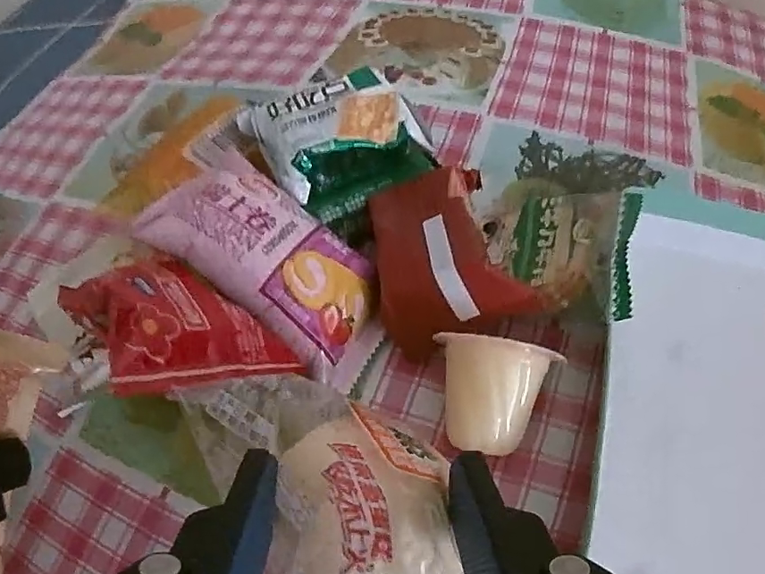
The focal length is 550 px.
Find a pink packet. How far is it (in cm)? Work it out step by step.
Pixel: (231, 223)
Edges: (231, 299), (302, 208)
Apparent size = √((302 − 231)² + (299 − 208)²) = 115 px
True size ≈ 4.6 cm
Distance = focal length × true size / apparent size = 550 × 4.6 / 115 = 22.0 cm
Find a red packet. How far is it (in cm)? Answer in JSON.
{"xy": [166, 328], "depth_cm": 17.8}
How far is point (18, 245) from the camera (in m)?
0.296
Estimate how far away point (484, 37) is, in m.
0.336
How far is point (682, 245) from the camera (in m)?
0.222
